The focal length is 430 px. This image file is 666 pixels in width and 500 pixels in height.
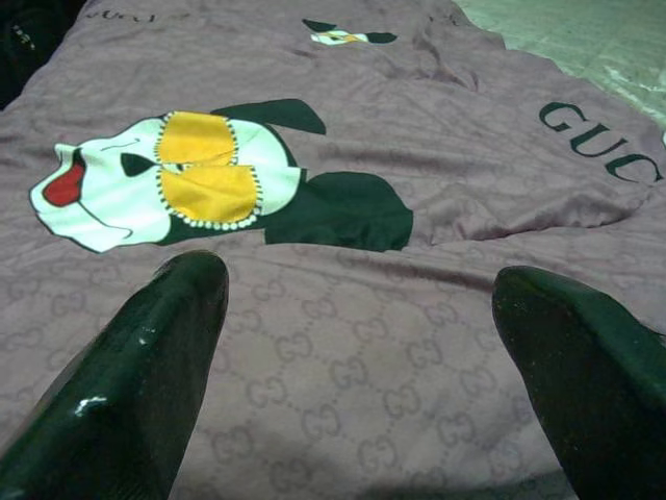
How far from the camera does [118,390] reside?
0.06 meters

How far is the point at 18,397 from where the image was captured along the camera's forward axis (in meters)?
0.16

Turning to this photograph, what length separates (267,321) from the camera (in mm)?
201

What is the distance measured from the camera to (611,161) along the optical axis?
0.39 metres

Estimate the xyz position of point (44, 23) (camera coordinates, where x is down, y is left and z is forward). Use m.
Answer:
(-0.475, 0.617, 0.881)

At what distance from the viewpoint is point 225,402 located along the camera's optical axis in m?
0.17

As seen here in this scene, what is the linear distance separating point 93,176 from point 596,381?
0.33m

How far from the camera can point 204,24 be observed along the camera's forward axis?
23.73 inches

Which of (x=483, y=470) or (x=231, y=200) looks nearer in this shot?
(x=483, y=470)

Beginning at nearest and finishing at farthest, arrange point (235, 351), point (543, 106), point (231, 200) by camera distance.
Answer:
1. point (235, 351)
2. point (231, 200)
3. point (543, 106)

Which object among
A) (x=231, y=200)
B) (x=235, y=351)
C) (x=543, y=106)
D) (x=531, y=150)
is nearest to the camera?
(x=235, y=351)

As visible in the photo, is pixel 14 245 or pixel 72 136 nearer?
pixel 14 245

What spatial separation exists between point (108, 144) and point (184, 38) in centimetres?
29.6

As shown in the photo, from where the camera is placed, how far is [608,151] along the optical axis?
0.39 meters

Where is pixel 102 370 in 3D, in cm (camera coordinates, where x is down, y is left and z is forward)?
(1.6, 3.2, 5.8)

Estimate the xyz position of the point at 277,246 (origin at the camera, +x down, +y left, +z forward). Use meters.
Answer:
(-0.002, 0.036, 0.246)

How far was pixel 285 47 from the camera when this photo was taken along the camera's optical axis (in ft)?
1.83

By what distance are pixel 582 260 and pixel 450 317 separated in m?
0.11

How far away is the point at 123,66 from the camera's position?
0.47 meters

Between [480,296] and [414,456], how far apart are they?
0.09 metres

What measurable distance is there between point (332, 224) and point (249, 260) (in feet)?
0.23

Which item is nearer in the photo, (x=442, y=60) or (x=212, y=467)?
(x=212, y=467)

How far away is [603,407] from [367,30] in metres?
0.69
